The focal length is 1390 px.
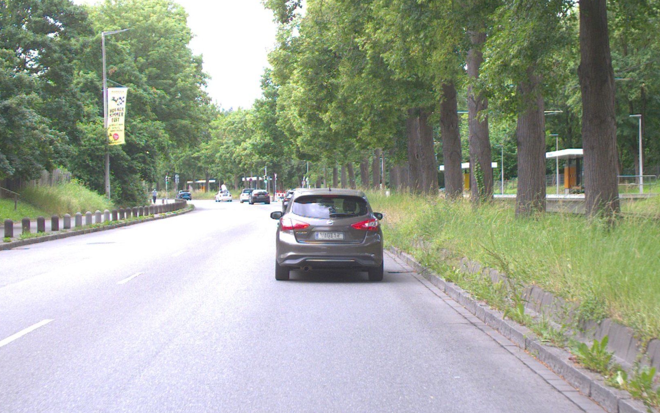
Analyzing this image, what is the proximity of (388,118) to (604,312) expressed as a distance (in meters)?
40.8

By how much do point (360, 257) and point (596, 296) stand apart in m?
9.19

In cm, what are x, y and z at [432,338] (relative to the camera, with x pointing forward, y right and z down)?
(1420, 104, 133)

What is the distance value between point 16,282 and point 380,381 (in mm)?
12194

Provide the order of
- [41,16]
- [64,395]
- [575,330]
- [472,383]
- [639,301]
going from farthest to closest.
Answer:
[41,16], [575,330], [639,301], [472,383], [64,395]

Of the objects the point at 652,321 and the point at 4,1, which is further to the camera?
the point at 4,1

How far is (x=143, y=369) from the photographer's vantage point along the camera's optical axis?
454 inches

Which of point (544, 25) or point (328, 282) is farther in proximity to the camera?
point (328, 282)

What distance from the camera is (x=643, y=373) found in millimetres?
10381

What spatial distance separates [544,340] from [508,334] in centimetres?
181

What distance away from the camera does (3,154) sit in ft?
171

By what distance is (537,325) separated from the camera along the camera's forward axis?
1395 centimetres

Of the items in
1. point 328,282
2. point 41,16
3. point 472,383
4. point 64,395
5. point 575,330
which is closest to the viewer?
point 64,395

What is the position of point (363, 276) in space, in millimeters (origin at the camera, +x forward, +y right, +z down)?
(23838, 571, 1188)

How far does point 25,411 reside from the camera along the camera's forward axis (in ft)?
30.6

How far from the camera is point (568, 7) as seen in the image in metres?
22.6

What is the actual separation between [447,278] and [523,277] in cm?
614

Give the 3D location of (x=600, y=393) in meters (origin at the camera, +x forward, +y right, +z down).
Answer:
(10.07, 1.95, 1.34)

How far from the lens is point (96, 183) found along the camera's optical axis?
78.1 metres

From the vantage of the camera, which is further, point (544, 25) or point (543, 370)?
point (544, 25)

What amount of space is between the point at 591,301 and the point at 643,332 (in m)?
2.59

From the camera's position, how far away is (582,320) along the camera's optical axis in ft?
42.9

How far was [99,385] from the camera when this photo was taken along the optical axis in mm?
10645
